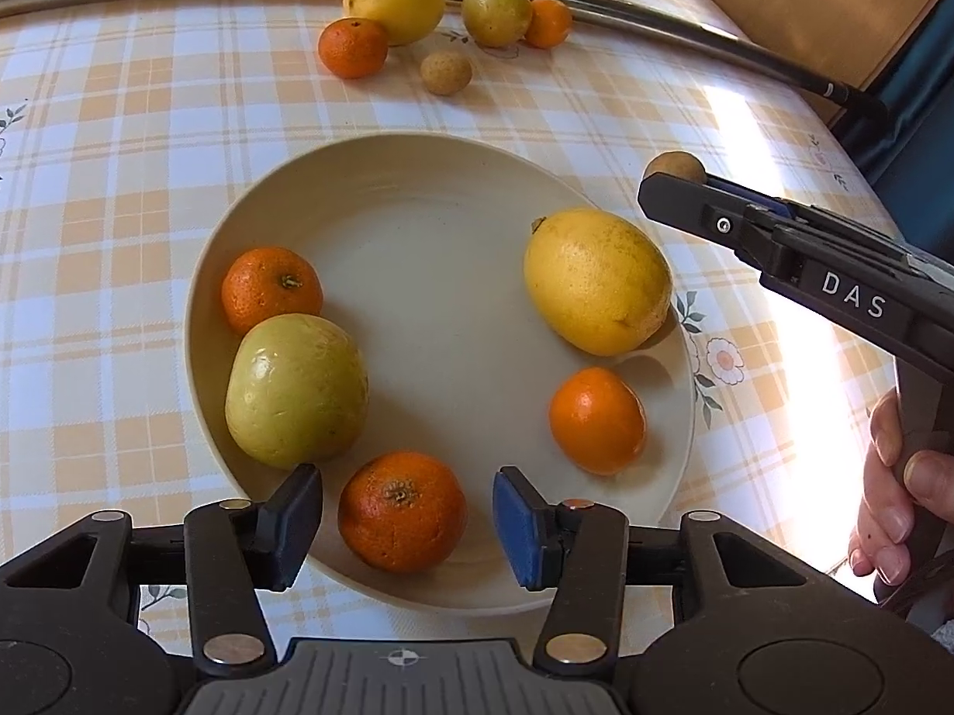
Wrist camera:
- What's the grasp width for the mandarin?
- 3.7cm
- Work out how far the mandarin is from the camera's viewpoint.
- 15.4cm
